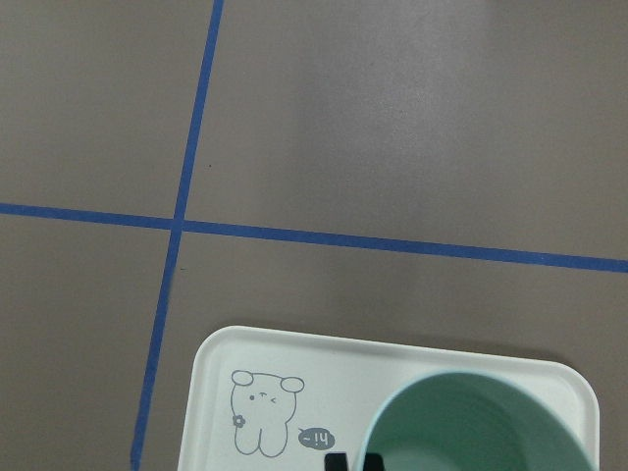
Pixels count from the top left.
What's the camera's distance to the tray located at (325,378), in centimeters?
36.4 centimeters.

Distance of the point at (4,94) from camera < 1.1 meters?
Yep.

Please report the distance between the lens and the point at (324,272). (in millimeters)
383 millimeters.

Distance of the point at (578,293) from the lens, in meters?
0.359 meters.

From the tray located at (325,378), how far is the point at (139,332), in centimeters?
16.4 centimeters.

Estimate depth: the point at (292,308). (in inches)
15.0 inches.

